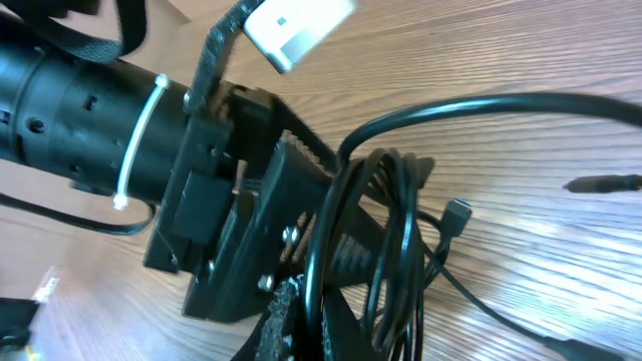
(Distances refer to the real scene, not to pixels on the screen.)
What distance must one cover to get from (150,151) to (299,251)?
6.8 cm

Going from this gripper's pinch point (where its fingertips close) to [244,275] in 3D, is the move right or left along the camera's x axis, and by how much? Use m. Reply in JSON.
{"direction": "left", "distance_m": 0.025}

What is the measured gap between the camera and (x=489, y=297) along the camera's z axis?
24.0cm

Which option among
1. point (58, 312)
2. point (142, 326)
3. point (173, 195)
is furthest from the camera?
point (58, 312)

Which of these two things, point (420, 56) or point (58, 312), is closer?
point (420, 56)

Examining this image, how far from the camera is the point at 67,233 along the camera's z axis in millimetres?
752

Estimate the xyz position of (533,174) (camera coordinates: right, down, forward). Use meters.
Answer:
(0.168, -0.003, 0.252)

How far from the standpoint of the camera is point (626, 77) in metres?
0.241

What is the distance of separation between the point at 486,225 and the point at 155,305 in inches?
18.04

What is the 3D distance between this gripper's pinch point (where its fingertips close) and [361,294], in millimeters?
218

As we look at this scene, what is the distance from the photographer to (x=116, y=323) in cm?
52.1

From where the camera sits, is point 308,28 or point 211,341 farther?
point 211,341

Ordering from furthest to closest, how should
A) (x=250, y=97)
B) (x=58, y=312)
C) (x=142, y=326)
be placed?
(x=58, y=312) > (x=142, y=326) > (x=250, y=97)

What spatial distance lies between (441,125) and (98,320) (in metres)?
0.632

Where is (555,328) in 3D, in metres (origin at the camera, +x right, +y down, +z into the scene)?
(0.156, 0.098, 0.212)

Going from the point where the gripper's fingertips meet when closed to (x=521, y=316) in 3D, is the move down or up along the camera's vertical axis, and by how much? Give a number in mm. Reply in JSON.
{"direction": "down", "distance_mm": 61}

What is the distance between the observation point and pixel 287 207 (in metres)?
0.105

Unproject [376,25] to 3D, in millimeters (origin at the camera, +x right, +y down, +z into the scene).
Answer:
(76, -199, 421)

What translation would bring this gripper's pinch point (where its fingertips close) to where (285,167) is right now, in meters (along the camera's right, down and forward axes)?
(-0.010, -0.038, 0.004)

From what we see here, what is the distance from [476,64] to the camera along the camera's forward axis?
31.6cm

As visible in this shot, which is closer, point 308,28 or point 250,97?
point 308,28

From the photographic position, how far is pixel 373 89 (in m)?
0.383

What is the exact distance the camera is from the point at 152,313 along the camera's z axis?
18.70 inches

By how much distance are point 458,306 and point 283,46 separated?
0.230 meters

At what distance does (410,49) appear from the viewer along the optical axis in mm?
373

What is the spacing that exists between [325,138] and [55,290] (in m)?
0.736

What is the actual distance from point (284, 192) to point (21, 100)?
98mm
